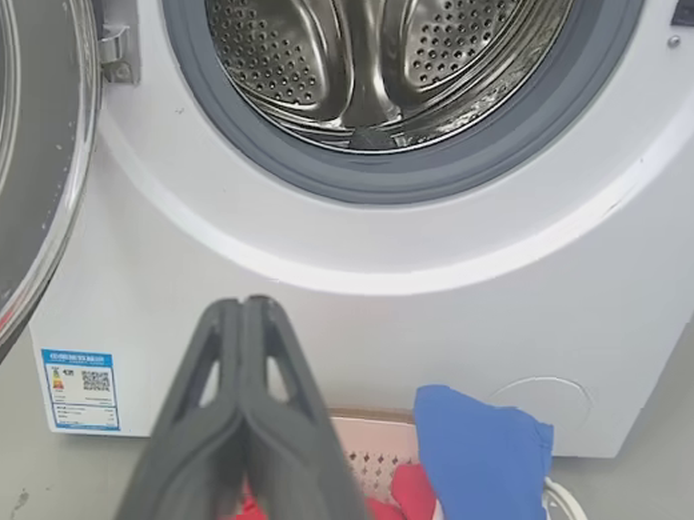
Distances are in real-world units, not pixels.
The distance separating the spot at pixel 86,383 and the spot at pixel 331,215 is roughly 0.299 metres.
Of the spot at pixel 86,383 and the spot at pixel 587,100, the one nearer the lens is the spot at pixel 587,100.
Judging by eye, the spot at pixel 331,215 is 0.560 metres from the camera.
Along the camera's viewing axis, the spot at pixel 401,160 is 0.559 metres out.
Seen from the camera, the spot at pixel 195,95 lies at a depth of 0.500 metres.
Judging by eye, the spot at pixel 63,404 is 0.638 metres from the camera.
